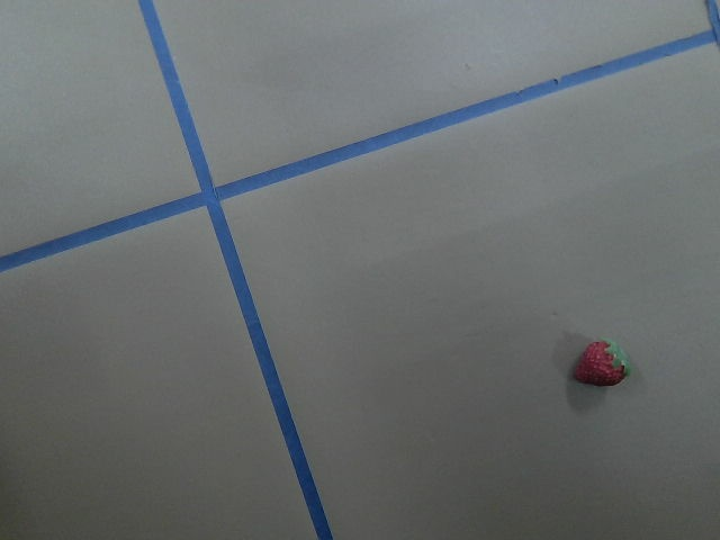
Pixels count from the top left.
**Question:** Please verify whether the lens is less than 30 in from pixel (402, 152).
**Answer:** yes

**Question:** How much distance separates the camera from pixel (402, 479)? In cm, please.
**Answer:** 36.9 cm

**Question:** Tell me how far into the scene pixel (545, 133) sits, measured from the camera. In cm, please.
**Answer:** 38.6 cm

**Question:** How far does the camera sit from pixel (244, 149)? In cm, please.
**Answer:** 37.2 cm

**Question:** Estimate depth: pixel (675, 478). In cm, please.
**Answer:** 38.0 cm

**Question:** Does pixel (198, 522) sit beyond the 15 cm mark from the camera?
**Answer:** yes

